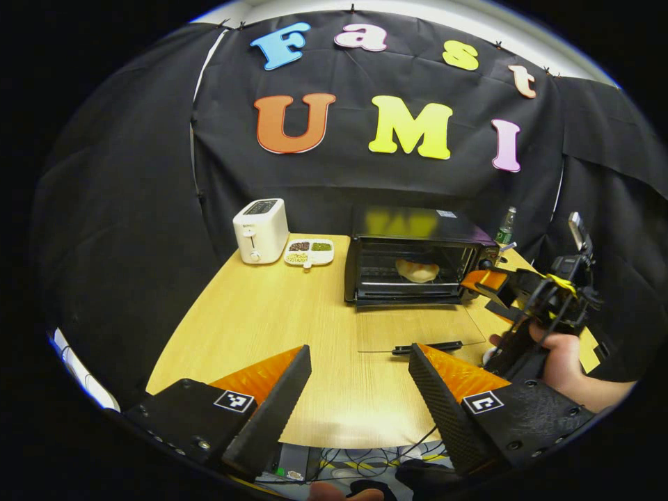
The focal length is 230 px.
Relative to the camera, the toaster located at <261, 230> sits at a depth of 22.1 in.
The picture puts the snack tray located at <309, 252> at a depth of 25.9 in.
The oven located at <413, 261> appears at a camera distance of 18.8 in.
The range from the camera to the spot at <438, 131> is 26.3 in.
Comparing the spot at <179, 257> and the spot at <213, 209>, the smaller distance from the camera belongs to the spot at <179, 257>.
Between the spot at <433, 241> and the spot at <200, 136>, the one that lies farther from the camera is the spot at <200, 136>.
